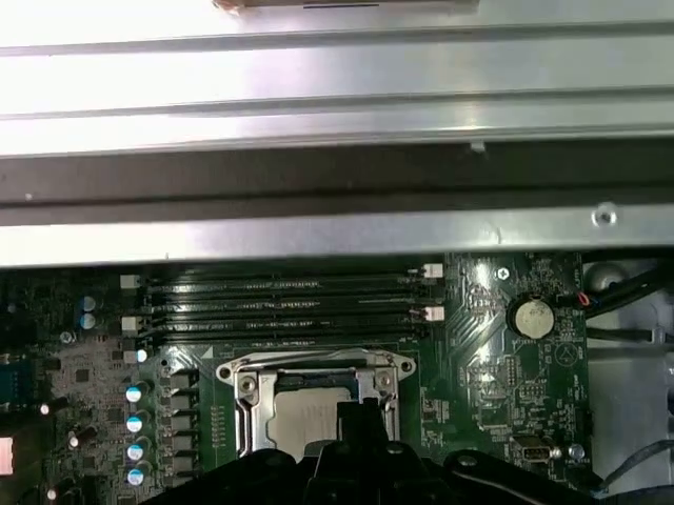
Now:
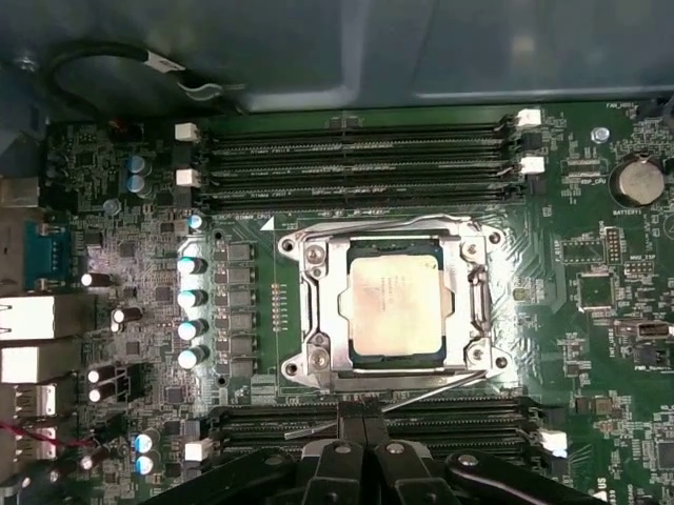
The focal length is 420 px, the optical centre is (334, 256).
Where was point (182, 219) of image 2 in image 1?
[130, 351]
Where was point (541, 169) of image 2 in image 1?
[441, 316]
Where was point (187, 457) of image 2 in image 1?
out of view
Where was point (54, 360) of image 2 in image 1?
[15, 484]
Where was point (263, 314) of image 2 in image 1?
[204, 432]
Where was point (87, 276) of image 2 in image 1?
[46, 405]
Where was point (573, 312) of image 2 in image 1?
[474, 430]
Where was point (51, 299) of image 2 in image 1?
[9, 439]
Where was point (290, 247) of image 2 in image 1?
[226, 374]
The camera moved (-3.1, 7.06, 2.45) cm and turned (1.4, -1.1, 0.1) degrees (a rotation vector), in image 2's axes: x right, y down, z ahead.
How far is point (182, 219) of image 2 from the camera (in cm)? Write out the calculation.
Same point in image 1: (130, 351)
Lens distortion: small
With the camera's turn undone = (130, 351) rotated by (-1.4, 1.1, -0.1) degrees = (139, 361)
Shift in y = 361 - 219 = 142 px
Pixels from centre = 361 - 256 = 105 px
Depth = (focal length * move down - pixels from centre * move ahead) / shift = (420 * 7.06 - 105 * 2.45) / 142 = (2965.2 - 257.25) / 142 = 2707.95 / 142 = 19.1 cm
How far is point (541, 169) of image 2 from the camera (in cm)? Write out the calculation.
Same point in image 1: (441, 316)
Lens distortion: small
With the camera's turn undone = (441, 316) rotated by (-1.4, 1.1, -0.1) degrees = (450, 327)
Shift in y = 327 - 169 = 158 px
Pixels from centre = 327 - 256 = 71 px
Depth = (focal length * move down - pixels from centre * move ahead) / shift = (420 * 7.06 - 71 * 2.45) / 158 = (2965.2 - 173.95) / 158 = 2791.25 / 158 = 17.7 cm
